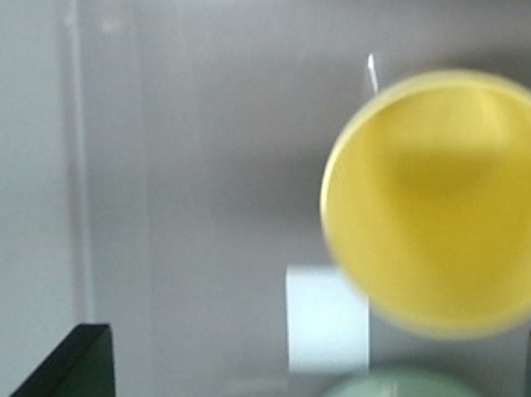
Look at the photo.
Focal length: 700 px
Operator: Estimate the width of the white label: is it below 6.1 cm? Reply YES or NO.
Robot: YES
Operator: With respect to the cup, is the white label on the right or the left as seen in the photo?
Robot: left
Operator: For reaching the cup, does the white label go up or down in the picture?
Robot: up
